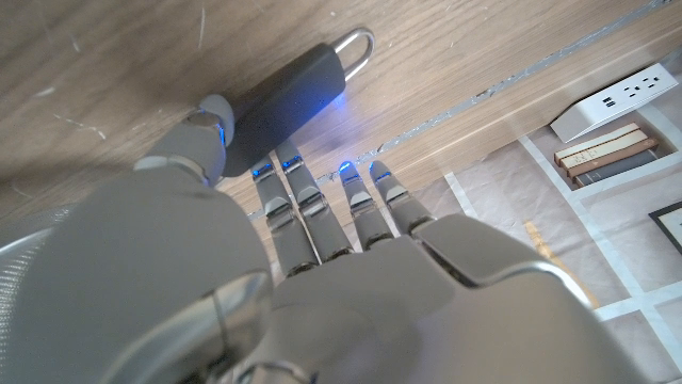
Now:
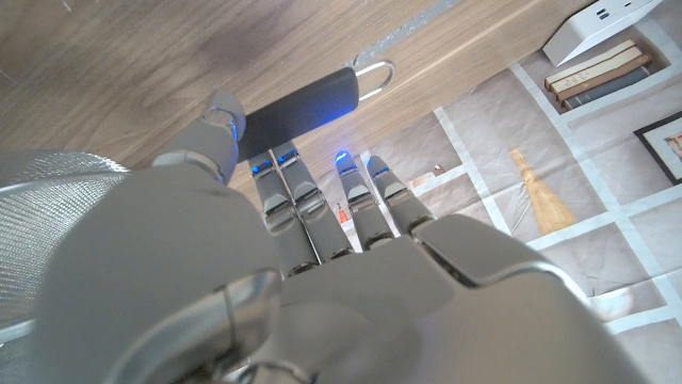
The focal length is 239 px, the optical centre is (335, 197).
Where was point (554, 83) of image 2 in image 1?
[564, 159]
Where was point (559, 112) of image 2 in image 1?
[572, 188]
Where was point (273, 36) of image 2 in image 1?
[305, 136]
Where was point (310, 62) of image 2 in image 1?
[337, 152]
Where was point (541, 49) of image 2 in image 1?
[549, 125]
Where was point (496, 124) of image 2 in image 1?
[508, 194]
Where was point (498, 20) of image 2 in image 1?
[515, 108]
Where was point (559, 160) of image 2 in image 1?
[576, 238]
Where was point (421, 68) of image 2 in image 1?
[439, 147]
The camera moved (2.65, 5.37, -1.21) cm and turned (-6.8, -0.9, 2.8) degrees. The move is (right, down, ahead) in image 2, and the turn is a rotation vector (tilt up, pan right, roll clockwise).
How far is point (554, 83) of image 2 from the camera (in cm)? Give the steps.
Match in image 1: (564, 159)
Lens distortion: small, but non-square pixels can throw off triangulation
Estimated depth ≈ 44.0 cm
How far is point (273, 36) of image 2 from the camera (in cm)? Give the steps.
Match in image 1: (305, 136)
Lens distortion: small, but non-square pixels can throw off triangulation
Estimated depth ≈ 18.9 cm
